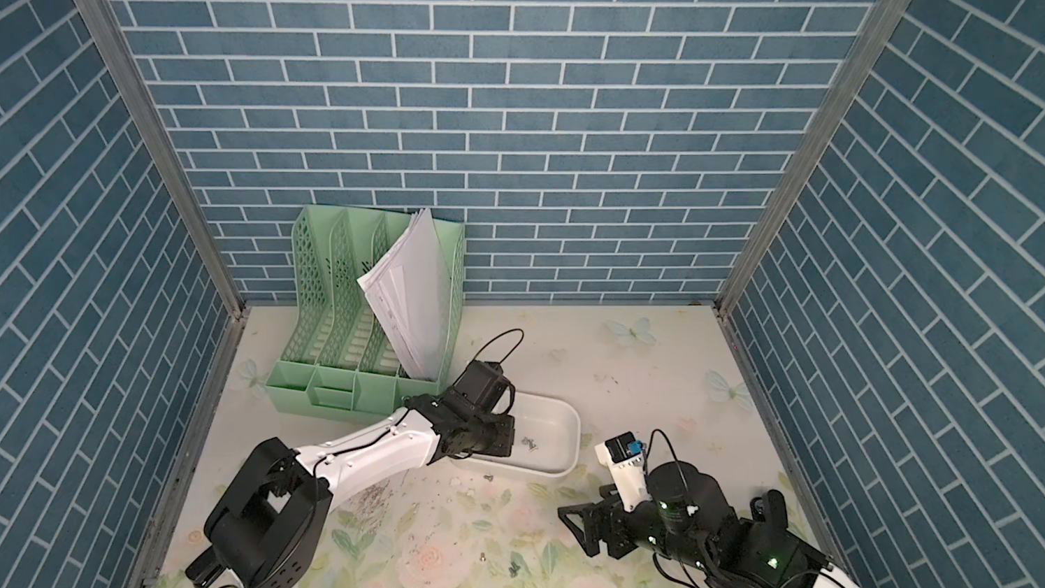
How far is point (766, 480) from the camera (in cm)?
95.5
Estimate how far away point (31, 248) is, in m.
0.669
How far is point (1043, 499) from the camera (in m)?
0.588
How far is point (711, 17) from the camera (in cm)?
80.1
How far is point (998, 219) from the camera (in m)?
0.639
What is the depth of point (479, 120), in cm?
92.2
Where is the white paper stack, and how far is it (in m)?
(411, 289), 0.931 m
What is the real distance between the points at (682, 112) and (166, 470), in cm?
116.8
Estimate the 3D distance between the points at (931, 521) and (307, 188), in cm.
116.8
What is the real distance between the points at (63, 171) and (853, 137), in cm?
124.2
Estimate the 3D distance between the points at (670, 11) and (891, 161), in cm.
41.4
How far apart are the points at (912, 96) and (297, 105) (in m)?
0.965
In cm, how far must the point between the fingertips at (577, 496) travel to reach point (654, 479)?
18.8
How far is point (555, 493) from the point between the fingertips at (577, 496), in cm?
19.8
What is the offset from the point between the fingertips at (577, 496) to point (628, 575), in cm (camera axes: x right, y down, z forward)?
10.5, 15.8, 9.9
